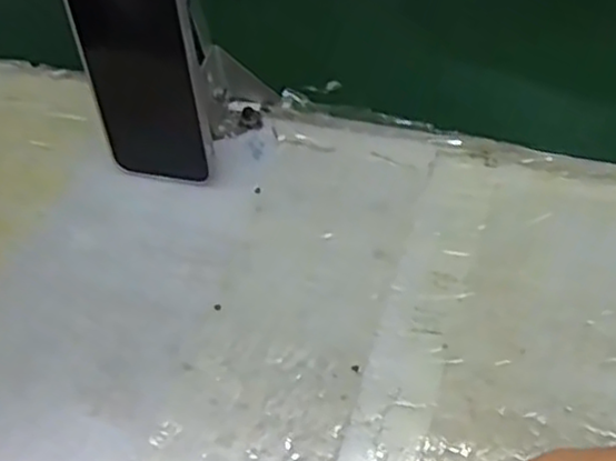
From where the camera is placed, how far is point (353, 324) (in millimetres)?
457

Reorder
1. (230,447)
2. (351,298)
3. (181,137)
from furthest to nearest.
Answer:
(181,137) > (351,298) > (230,447)

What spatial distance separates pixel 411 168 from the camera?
1.697 ft

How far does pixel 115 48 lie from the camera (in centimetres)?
51.2

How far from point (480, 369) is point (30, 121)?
1.192ft

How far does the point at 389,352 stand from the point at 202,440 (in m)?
0.117

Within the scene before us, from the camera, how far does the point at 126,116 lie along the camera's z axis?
536 millimetres

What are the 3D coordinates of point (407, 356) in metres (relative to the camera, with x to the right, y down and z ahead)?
(0.058, 0.073, 0.440)

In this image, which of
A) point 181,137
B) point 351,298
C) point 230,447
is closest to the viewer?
point 230,447

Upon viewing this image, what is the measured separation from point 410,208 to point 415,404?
5.44 inches

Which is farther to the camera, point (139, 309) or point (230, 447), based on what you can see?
point (139, 309)

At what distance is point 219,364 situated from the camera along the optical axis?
453 mm

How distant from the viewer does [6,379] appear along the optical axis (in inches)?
18.78

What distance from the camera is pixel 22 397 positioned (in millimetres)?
467

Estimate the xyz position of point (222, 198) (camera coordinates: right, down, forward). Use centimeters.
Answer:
(-5.5, -2.0, 53.2)

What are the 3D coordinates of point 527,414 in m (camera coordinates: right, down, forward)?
(0.121, 0.101, 0.408)

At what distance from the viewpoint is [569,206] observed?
1.576ft

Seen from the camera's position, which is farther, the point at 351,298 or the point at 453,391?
the point at 351,298

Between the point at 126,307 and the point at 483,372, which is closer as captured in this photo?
the point at 483,372

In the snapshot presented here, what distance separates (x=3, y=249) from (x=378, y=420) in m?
0.287

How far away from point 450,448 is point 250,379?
0.121 m

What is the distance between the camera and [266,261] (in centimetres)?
49.6

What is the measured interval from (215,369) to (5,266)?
0.578 ft
